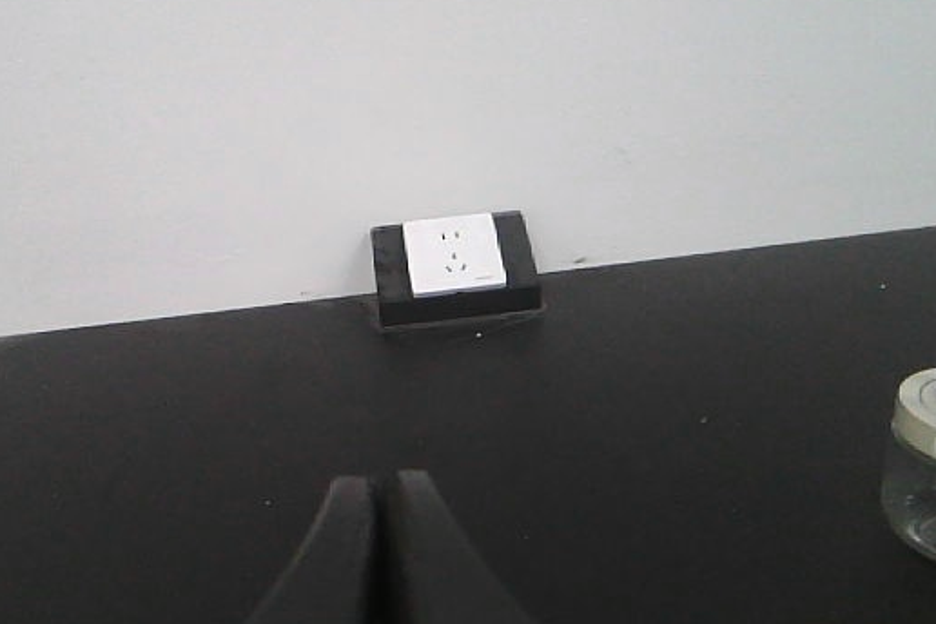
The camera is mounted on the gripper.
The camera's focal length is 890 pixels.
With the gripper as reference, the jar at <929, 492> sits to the right.
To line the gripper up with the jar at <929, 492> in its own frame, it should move 265 millimetres right and 165 millimetres down.
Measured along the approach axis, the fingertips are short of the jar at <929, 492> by 257 millimetres.
